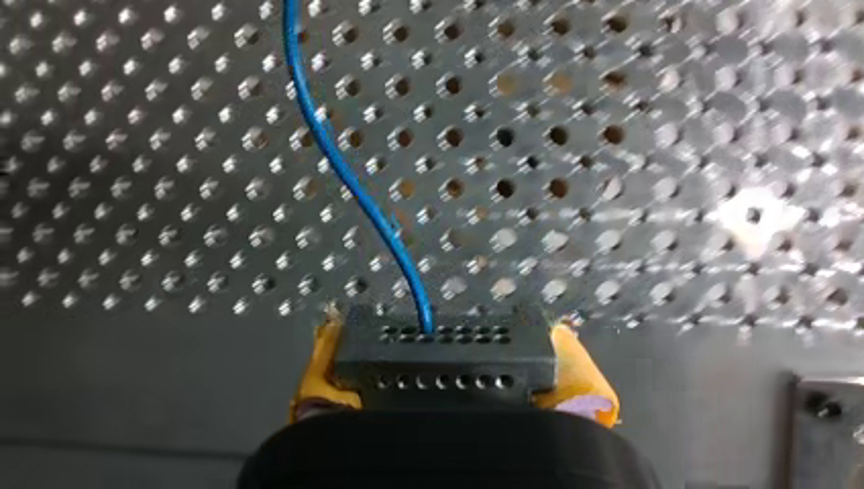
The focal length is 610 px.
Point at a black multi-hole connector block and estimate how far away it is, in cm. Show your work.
Position in the image: (477, 365)
Edge pixels: (337, 357), (555, 357)
Size in pixels = 555 - 337 = 218 px
Actual size ~ 4.0 cm
Distance from the camera = focal length * actual size / size in pixels = 610 * 4.0 / 218 = 11.2 cm
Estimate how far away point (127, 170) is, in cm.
25.8
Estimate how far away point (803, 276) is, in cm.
22.5
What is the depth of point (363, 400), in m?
0.115
